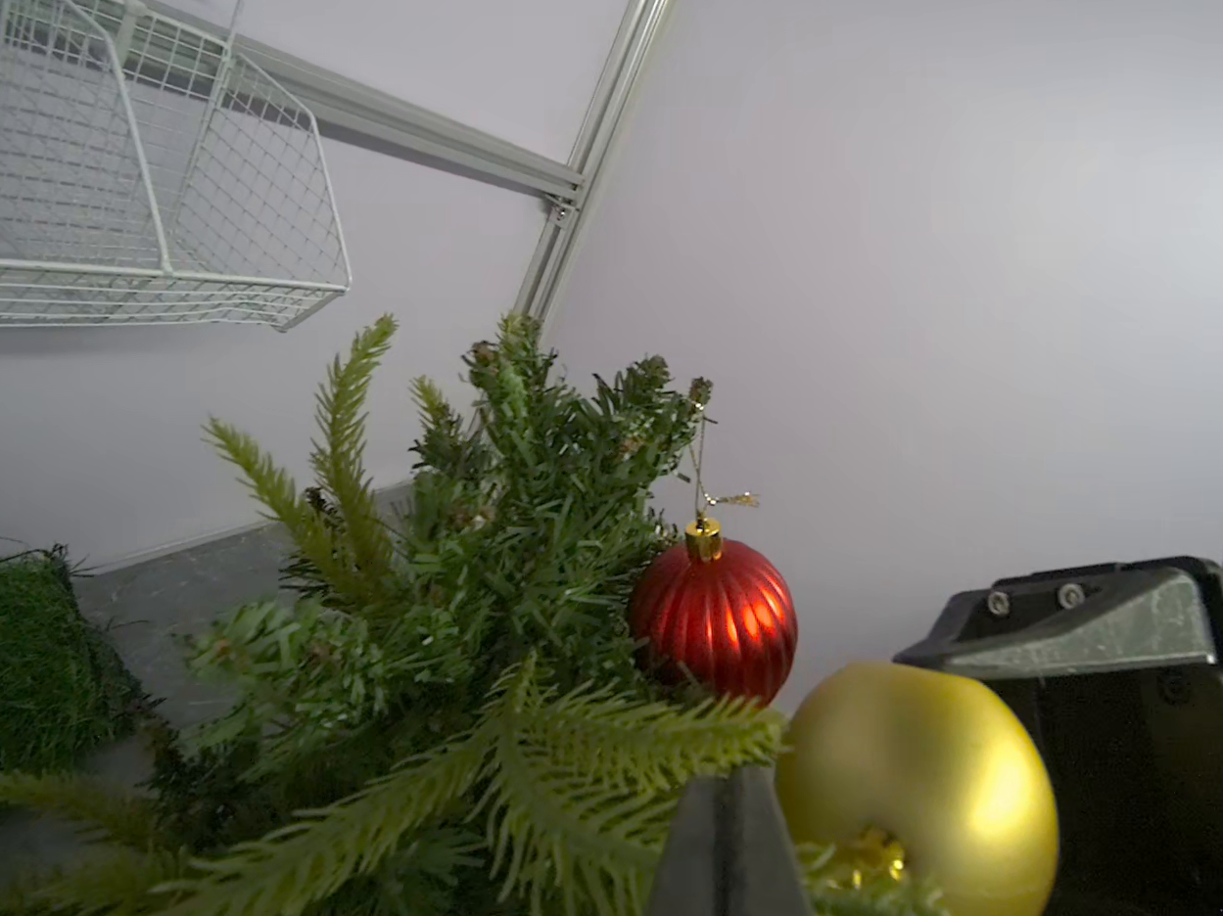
Width-wise, the ribbed red ornament at pixel [712, 616] comes in at 5.5 cm.
In the comparison between the matte gold ornament at pixel [932, 804] and the ribbed red ornament at pixel [712, 616], the closer to the camera is the matte gold ornament.
